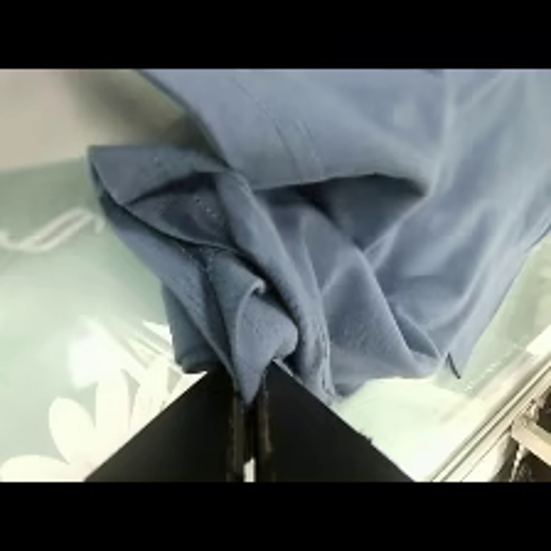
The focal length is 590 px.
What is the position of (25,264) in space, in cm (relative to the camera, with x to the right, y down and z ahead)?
(-6.6, -0.6, 16.9)

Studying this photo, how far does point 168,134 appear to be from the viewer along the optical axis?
0.187m

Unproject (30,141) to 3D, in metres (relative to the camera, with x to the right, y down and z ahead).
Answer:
(-0.061, -0.039, 0.158)

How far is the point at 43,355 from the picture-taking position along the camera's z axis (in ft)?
0.597

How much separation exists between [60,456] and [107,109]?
0.115 metres

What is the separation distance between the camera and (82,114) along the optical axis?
16.6 centimetres

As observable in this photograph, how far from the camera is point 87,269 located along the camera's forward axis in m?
0.183

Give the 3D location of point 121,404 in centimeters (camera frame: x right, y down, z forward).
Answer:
(-4.8, 4.3, 21.2)

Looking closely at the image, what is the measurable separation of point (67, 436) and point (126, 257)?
65 millimetres

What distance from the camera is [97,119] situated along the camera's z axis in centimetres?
17.0

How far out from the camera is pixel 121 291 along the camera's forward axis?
0.195 meters

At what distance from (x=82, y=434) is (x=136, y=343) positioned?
3.6 centimetres

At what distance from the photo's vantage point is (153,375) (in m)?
0.218

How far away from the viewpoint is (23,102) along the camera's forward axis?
15.3 centimetres

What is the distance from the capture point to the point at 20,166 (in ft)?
0.521

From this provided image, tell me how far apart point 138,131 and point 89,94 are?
0.019 m
